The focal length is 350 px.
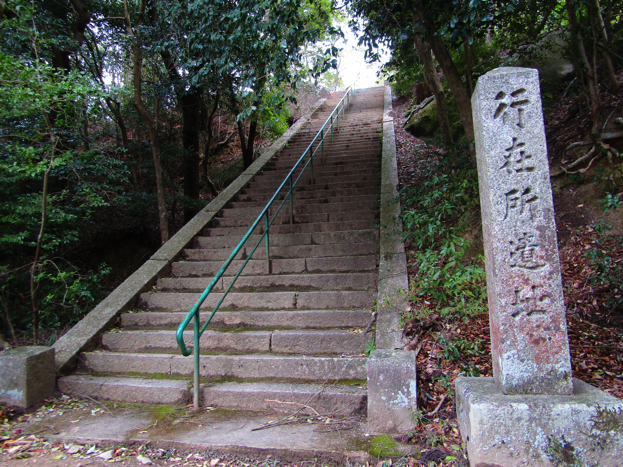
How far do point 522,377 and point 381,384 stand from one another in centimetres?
89

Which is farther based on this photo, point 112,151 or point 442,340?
point 112,151

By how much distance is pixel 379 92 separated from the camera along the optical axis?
19.6 m

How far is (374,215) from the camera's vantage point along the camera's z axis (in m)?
5.61

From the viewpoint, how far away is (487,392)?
6.75 ft

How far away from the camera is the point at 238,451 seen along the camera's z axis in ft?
7.88

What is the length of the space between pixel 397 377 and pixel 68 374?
320cm

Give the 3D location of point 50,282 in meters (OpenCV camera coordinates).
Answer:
(-4.25, 0.81, 5.73)

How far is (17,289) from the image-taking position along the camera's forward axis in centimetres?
560

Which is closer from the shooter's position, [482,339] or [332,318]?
[482,339]

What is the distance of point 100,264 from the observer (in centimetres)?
842

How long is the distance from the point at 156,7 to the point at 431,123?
280 inches

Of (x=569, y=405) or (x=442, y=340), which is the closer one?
(x=569, y=405)

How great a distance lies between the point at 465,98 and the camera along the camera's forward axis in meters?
5.04

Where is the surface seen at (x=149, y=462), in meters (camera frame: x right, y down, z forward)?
(-1.11, 1.57, 2.41)

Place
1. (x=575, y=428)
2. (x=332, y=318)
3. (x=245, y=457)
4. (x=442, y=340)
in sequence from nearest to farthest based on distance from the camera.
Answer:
(x=575, y=428)
(x=245, y=457)
(x=442, y=340)
(x=332, y=318)

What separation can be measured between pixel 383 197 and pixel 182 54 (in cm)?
391

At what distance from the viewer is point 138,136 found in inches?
403

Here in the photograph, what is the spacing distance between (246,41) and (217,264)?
9.81 ft

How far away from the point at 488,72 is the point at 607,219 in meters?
2.66

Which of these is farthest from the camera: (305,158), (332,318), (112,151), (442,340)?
(305,158)

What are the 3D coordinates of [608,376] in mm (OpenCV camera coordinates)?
(2229, 1075, 2633)

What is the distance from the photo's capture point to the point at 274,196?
4.62 m
